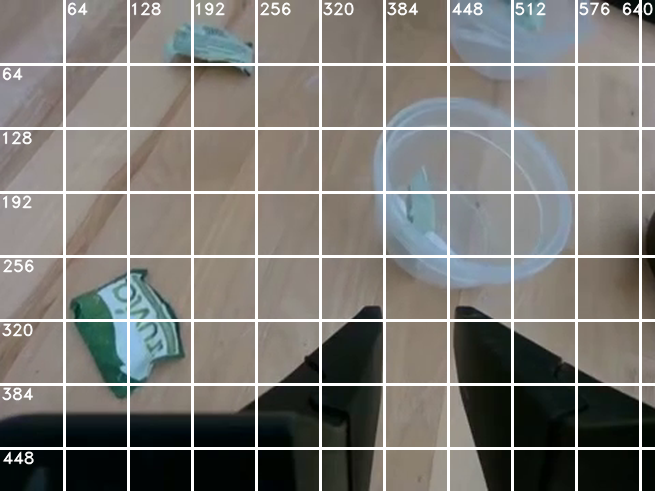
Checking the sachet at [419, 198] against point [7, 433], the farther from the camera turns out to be the sachet at [419, 198].
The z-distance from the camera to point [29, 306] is 20.6 centimeters.
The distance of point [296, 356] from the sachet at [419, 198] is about 9.7 centimeters.
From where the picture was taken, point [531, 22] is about 30.3 centimeters away.
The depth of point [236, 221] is 24.0 centimeters.
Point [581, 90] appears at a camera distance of 34.6 centimeters.
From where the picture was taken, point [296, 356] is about 21.6 centimeters away.
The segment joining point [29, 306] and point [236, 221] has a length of 9.7 centimeters.
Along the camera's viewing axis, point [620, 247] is 28.0 centimeters out.
